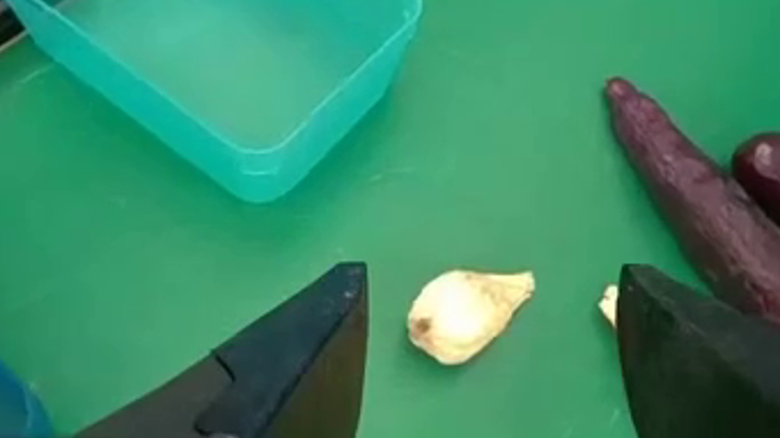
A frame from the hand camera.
Toward which side of the frame must the translucent teal bin at (207, 5) be moved to get to the garlic bulb at (469, 301)? Choose left or right.
(A) left
(B) right
Answer: (B)
The garlic bulb at (469, 301) stays where it is. Does the translucent teal bin at (207, 5) need to move up or down in the image to get there?
(A) down
(B) up
Answer: (A)
Would the gripper's fingertips be past the translucent teal bin at (207, 5) after a 5 inches push forward?
(A) No
(B) Yes
Answer: (A)
